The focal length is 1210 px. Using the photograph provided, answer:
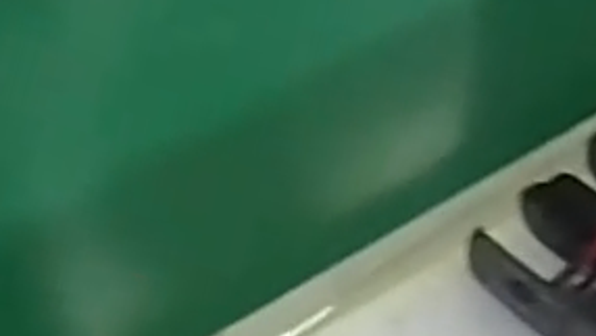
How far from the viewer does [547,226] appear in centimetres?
41.5

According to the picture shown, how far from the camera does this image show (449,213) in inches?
16.96

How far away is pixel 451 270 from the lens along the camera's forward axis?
407mm

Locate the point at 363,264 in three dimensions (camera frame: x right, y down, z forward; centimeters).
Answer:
(2.2, 3.3, 41.8)

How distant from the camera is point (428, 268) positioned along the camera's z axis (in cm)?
40.7

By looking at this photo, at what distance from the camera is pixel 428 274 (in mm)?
405

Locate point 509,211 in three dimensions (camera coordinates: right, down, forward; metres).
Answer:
(0.073, 0.015, 0.428)

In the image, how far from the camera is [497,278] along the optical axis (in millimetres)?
396

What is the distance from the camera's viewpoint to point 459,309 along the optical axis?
0.399m

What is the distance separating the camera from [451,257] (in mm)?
410

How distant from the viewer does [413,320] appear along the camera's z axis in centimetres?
39.5
